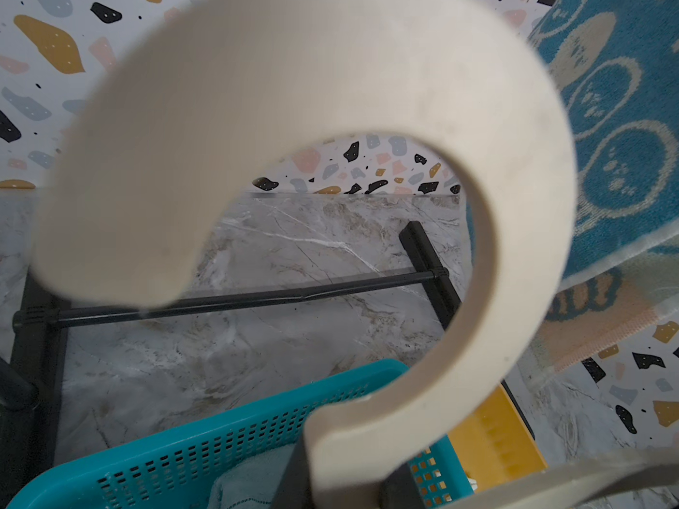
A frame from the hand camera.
Q1. Which is the more faraway one, the spot at (10, 245) or the spot at (36, 496)? Answer in JSON.
A1. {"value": "spot at (10, 245)"}

Q2. What depth does the camera see the spot at (673, 212) at? Give it in inches. Answer in JSON.
A2. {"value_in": 6.4}

Q3. Depth reading at the spot at (649, 255)? Give it in inches. Answer in JSON.
A3. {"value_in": 7.0}

Q4. How far from the camera would you say the spot at (587, 281) is? Give it in inches. Answer in JSON.
A4. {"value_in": 8.1}

Q5. Let me know the depth of the spot at (237, 253). Give it in inches. Answer in JSON.
A5. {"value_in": 19.9}

Q6. Quick one: depth of the spot at (605, 260)? Give it in inches. Answer in JSON.
A6. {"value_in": 7.4}

